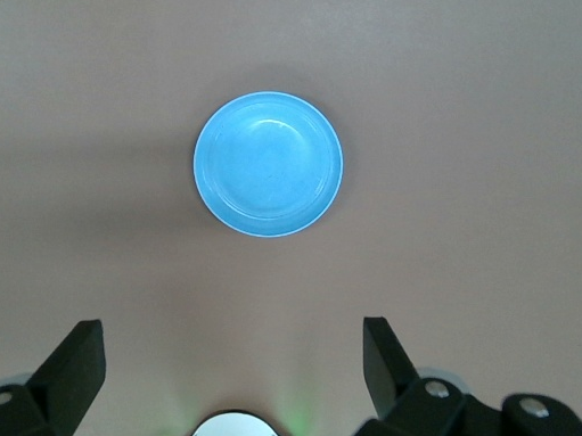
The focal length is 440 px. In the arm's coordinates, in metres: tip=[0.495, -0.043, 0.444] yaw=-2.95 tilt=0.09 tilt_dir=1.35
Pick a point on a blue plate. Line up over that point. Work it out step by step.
Blue plate: at (268, 157)
Going straight down, the gripper lands at: (262, 144)
Error right in the picture ~ 0.008 m
Error up in the picture ~ -0.018 m
Picture right, in the arm's axes = (cos(yaw), sin(yaw)) = (cos(-2.95), sin(-2.95)) = (-0.982, -0.190)
Picture up, in the arm's axes = (-sin(yaw), cos(yaw)) = (0.190, -0.982)
Move = error right * picture right + error up * picture up = 0.008 * (-0.982, -0.190) + (-0.018) * (0.190, -0.982) = (-0.011, 0.016) m
Goal = tip + move = (0.495, -0.043) + (-0.011, 0.016) = (0.484, -0.027) m
Distance to move = sqrt((-0.011)**2 + 0.016**2) = 0.019 m
Lined up before moving (within 0.02 m)? 0.019 < 0.02, so yes
